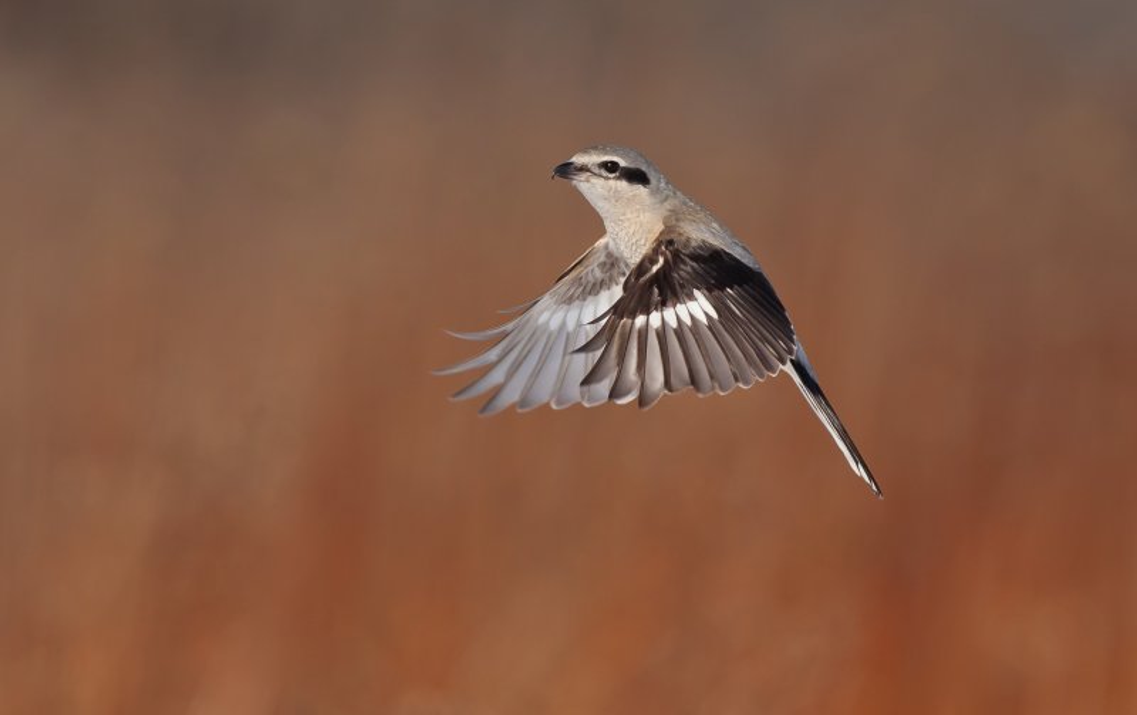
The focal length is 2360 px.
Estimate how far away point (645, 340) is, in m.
1.16
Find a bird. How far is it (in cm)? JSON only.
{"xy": [645, 312], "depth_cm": 117.0}
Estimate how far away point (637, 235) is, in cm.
123.4
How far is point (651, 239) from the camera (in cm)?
122.5
